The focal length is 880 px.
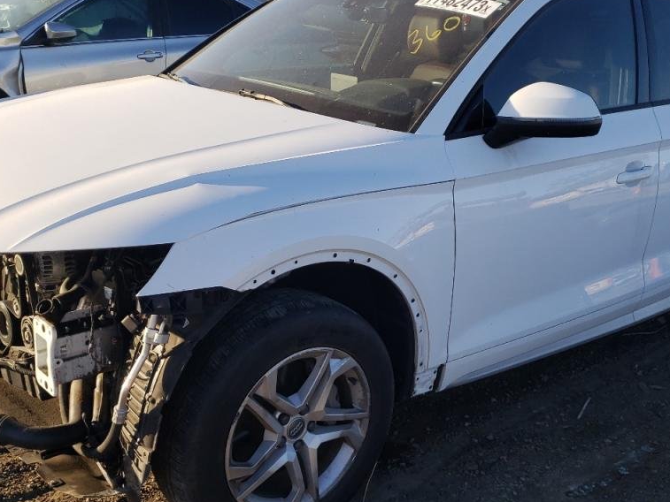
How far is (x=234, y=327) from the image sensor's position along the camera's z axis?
8.67 feet

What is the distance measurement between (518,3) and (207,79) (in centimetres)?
140

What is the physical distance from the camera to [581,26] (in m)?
3.73

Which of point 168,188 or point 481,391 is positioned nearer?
point 168,188

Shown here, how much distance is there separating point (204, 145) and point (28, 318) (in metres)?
0.78

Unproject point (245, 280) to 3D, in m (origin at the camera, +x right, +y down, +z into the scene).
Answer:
(-0.26, 0.09, 2.56)

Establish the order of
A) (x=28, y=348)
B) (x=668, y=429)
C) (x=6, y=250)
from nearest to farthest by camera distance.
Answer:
(x=6, y=250) → (x=28, y=348) → (x=668, y=429)

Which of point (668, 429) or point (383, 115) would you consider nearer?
point (383, 115)

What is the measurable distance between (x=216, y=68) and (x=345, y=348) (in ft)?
5.73

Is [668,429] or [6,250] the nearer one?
[6,250]

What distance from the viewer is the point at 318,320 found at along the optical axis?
9.01 feet

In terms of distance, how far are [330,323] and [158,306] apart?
0.55 m

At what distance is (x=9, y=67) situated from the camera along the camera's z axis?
747cm

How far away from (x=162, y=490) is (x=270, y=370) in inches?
19.9

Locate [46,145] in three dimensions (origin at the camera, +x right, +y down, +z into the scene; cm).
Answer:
(-98, -36, 303)

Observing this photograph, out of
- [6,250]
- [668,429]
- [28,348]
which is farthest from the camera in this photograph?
[668,429]

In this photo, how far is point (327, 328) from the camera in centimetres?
277

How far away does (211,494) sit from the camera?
8.78 ft

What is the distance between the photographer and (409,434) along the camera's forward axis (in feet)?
12.5

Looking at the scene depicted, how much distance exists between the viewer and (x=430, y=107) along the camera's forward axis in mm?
3170

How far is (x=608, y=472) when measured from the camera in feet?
11.9

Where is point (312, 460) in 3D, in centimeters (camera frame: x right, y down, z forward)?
(-7, 70, 293)

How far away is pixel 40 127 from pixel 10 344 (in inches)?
32.2
